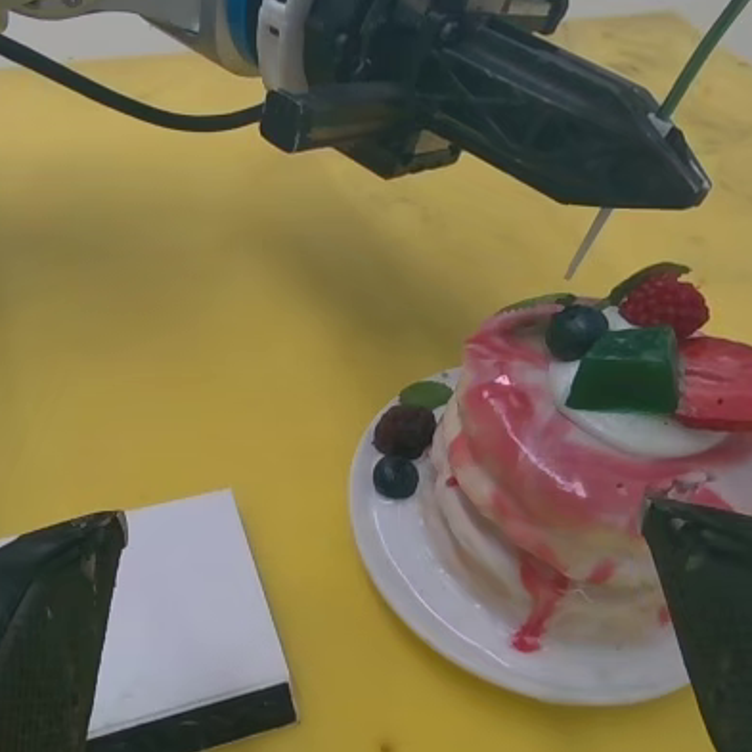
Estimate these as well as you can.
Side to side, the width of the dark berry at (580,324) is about 0.014 m.
